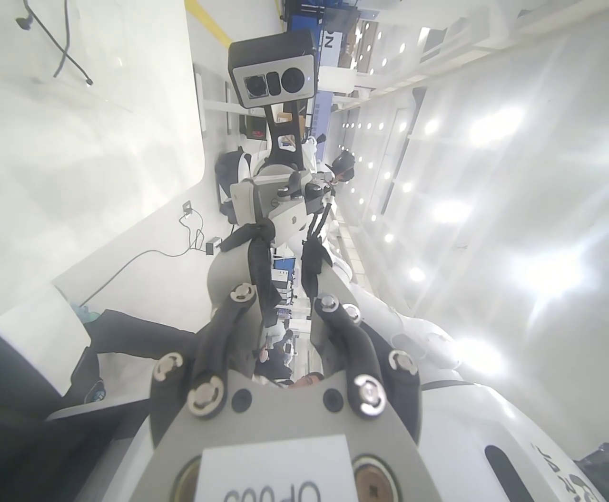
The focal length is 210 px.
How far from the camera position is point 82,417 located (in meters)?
0.43

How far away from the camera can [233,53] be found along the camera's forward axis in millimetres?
158

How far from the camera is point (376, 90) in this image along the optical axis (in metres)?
5.79

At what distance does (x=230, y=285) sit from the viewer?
0.11m

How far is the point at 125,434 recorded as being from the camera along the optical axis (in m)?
0.42

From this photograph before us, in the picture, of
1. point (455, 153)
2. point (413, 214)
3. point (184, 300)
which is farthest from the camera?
point (413, 214)

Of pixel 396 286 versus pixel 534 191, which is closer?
pixel 534 191

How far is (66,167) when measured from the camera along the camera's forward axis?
0.22 metres

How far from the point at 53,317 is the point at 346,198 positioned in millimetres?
7399

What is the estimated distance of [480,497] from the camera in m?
0.24

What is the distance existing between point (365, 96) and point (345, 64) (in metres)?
1.12

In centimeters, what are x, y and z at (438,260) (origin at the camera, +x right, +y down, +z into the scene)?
(311.8, 24.2, 453.0)

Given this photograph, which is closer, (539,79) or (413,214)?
(539,79)

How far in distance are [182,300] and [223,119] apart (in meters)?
1.89

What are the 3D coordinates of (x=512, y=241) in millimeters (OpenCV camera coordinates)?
(3570, -133, 3454)

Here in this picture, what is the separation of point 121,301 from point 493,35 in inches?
249.06

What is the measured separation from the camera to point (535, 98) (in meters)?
3.26

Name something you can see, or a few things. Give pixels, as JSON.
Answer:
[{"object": "zip tie", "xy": [325, 215]}]
